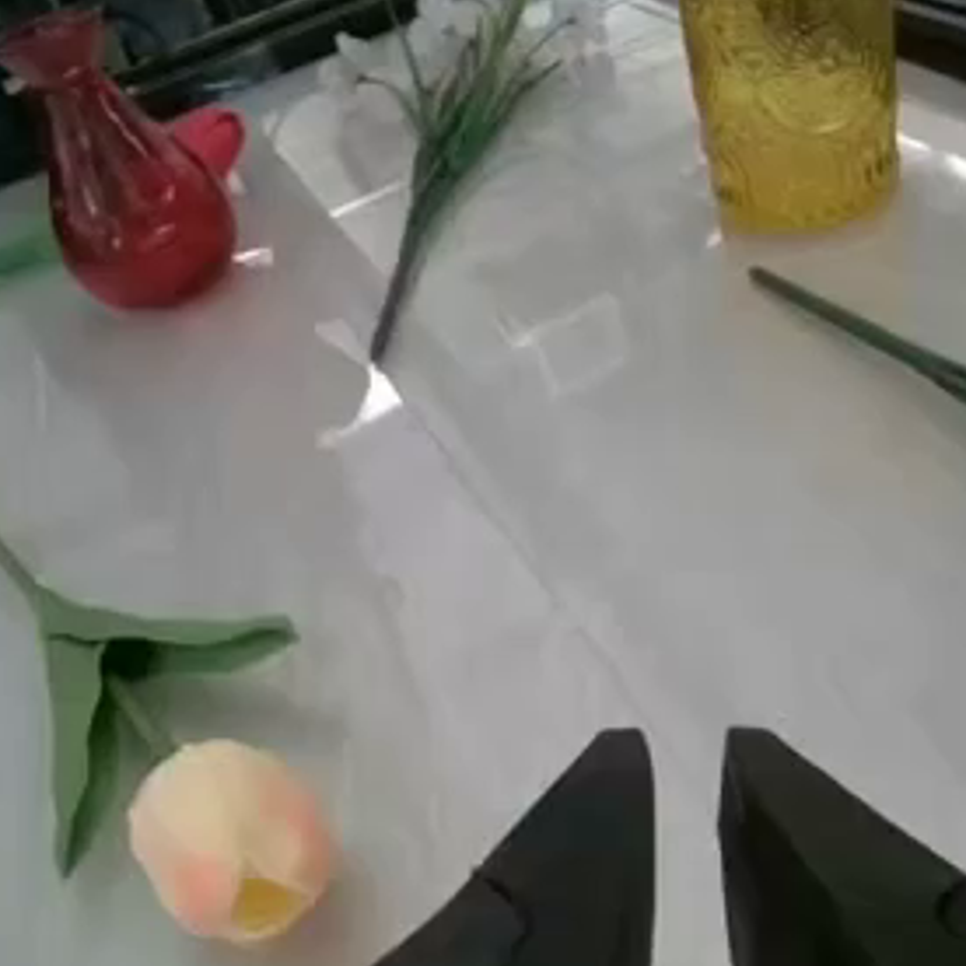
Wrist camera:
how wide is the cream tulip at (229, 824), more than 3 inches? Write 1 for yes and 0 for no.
0
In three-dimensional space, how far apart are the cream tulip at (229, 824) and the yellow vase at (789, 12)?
It's about 27.0 centimetres.
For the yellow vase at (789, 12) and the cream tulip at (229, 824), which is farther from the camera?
The yellow vase is more distant.
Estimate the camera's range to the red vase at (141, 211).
I'd estimate 43.1 centimetres.
